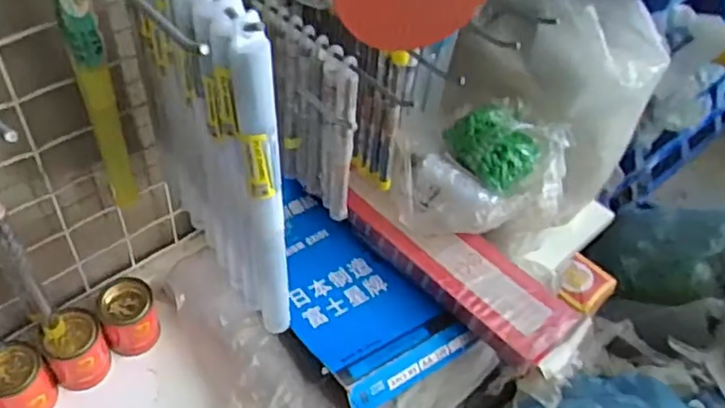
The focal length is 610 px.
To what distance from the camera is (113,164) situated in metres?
0.494

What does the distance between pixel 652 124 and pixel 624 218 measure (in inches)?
6.68

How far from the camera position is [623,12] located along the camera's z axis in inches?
27.13

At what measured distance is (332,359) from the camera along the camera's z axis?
0.576 meters

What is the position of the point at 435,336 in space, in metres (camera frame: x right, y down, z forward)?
(0.074, 0.136, 0.630)

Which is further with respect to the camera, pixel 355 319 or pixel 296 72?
pixel 355 319

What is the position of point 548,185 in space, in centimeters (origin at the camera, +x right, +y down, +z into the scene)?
(19.8, -1.9, 66.9)

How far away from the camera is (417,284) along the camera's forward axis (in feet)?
2.126

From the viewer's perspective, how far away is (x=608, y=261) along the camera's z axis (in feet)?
3.766

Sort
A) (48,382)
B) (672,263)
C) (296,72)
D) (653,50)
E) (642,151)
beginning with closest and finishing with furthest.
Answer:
1. (296,72)
2. (48,382)
3. (653,50)
4. (672,263)
5. (642,151)

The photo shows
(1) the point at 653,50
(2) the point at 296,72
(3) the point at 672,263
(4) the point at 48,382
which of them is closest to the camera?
(2) the point at 296,72

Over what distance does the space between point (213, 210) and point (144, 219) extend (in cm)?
20.9

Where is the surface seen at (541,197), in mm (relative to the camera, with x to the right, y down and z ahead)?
(192, -7, 671)

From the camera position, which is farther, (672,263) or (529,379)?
(672,263)

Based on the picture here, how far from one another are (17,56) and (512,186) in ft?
1.553

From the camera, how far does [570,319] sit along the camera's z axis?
621 mm

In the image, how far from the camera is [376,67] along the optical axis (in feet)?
1.764

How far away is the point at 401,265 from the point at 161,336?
0.874 feet

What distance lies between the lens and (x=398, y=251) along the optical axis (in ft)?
2.155

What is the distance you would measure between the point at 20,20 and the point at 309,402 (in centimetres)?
40.8

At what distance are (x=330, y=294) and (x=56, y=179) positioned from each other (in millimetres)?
290

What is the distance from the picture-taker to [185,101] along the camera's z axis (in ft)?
1.371

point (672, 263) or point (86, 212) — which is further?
point (672, 263)
